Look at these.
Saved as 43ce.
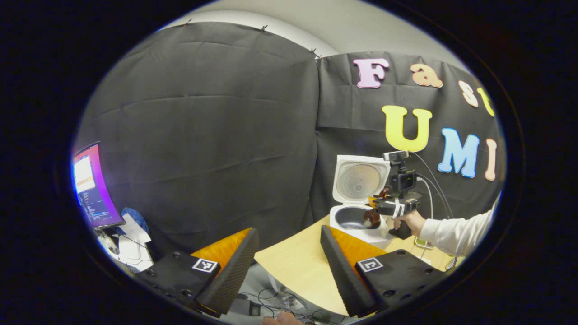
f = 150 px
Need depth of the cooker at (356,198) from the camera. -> Maybe 65.6 cm.
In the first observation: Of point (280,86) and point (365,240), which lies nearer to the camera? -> Point (365,240).
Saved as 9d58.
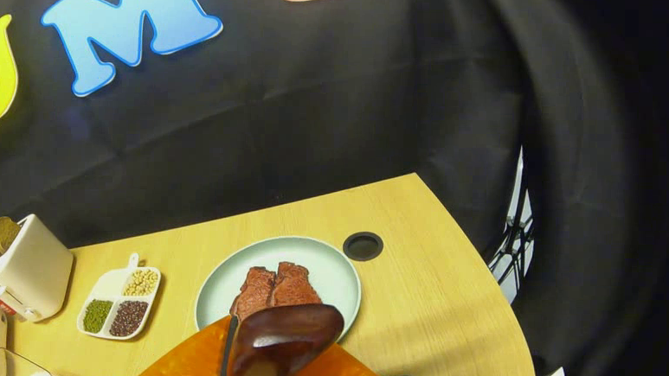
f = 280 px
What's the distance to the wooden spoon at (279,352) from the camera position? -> About 6.2 cm from the camera.
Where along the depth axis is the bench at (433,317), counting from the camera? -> Roughly 27.2 cm.
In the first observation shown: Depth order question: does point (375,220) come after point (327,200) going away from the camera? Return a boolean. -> False
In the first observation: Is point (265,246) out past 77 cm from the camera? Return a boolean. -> True
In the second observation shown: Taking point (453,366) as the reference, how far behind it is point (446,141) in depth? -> I'd say 35.4 cm.
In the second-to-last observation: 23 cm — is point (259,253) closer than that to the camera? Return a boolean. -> False
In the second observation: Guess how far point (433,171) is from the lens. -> The camera is 60.7 cm from point (433,171).
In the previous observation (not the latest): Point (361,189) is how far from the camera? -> Roughly 63.3 cm from the viewpoint.
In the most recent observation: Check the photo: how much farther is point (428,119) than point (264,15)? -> My estimate is 15.4 cm.
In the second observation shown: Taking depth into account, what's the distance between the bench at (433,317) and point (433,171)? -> Looks like 40.4 cm.
